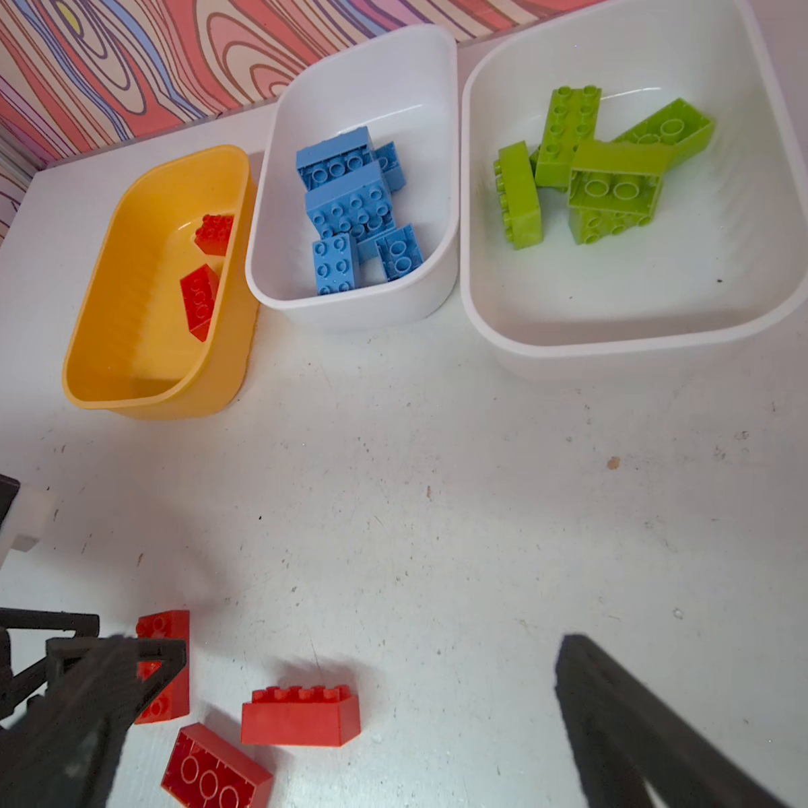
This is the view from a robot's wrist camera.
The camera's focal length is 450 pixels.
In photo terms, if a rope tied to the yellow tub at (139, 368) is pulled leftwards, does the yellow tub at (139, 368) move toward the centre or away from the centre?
Away from the centre
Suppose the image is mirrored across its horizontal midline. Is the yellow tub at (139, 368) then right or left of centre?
Left
